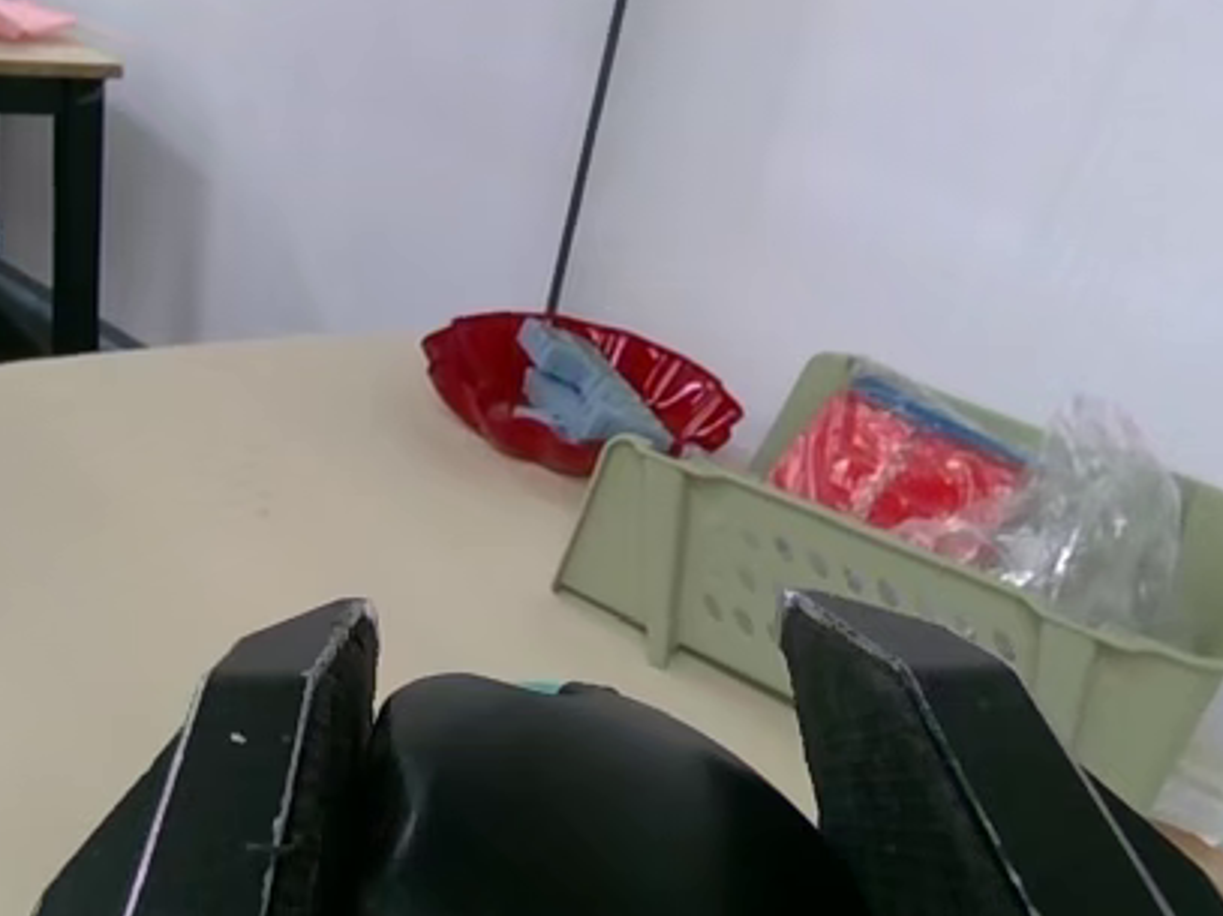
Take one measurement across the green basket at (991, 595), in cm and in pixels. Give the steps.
Physical span ≈ 28.8 cm
Endpoints: (606, 455), (1222, 679)
Apparent span = sqrt((1222 - 606)^2 + (679 - 455)^2) = 655 px
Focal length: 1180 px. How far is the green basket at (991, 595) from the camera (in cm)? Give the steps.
Depth = focal length * physical span / apparent span = 1180 * 28.8 / 655 = 51.9 cm
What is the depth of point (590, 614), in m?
0.648
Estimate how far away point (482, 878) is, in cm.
7.0
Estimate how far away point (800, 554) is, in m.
0.550
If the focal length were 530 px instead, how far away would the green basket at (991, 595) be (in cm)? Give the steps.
Depth = focal length * physical span / apparent span = 530 * 28.8 / 655 = 23.3 cm
